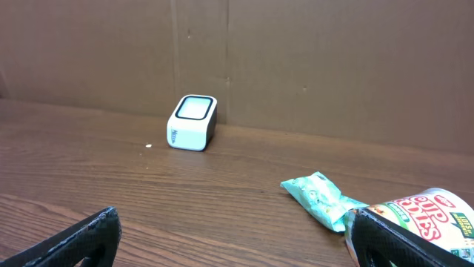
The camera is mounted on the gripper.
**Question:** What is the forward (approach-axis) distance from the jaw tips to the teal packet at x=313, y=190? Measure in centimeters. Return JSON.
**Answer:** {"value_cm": 21.6}

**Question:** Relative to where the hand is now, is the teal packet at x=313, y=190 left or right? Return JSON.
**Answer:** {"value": "right"}

